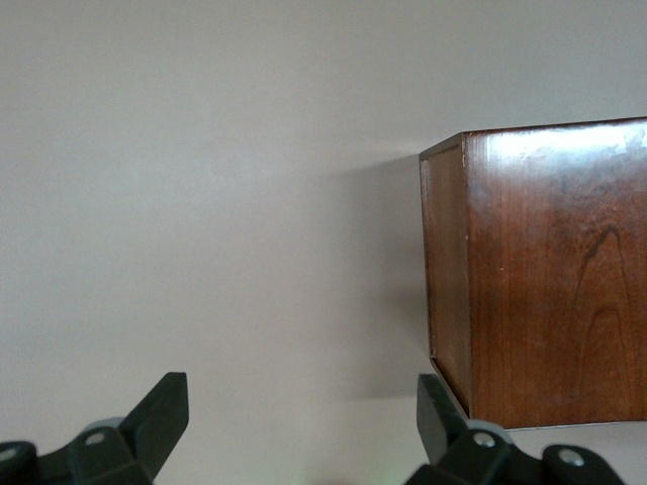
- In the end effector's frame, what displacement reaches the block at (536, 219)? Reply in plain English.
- From the current fingertip position, the block is reached by moving 23.7 cm to the right, 6.9 cm up and 26.6 cm forward.
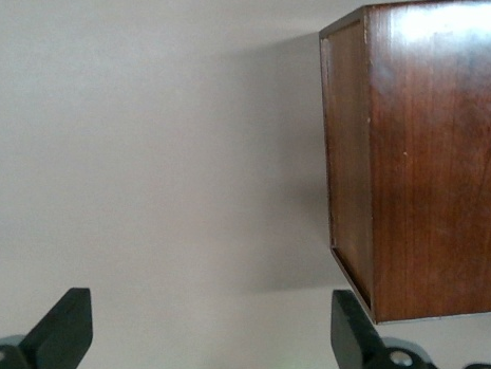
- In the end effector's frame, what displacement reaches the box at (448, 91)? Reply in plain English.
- From the current fingertip position, the box is reached by moving 22.5 cm to the right, 10.6 cm up and 26.0 cm forward.
